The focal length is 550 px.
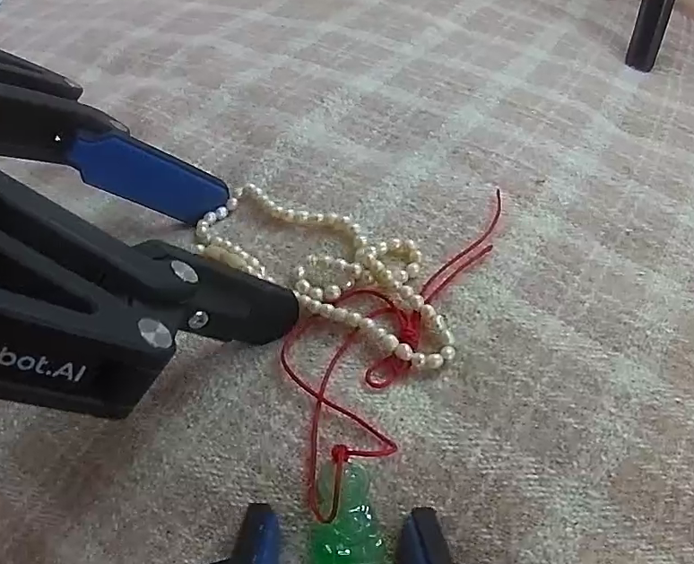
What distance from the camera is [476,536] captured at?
0.366ft

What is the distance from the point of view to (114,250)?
0.100 metres

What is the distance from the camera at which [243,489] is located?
12.1cm

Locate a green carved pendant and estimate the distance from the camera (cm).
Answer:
(346, 549), 11.0 cm

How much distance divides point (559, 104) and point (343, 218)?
0.117 m

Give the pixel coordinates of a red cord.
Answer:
(317, 398)

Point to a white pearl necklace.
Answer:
(327,223)

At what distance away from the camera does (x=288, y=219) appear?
0.174m

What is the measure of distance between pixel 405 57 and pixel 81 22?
22.4 cm

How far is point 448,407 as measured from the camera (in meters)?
0.132

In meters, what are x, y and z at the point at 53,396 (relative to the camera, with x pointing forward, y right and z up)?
(0.081, -0.049, -0.018)

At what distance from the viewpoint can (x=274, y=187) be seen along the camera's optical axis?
0.610 feet

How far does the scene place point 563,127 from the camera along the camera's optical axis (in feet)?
0.673

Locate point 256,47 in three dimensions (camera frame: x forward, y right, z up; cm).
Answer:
(25.4, -4.3, 11.8)

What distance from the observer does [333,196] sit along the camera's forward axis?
181 mm

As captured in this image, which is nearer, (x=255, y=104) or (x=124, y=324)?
(x=124, y=324)

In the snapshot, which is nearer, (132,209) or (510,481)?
(510,481)

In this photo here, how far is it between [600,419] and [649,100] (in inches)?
6.86
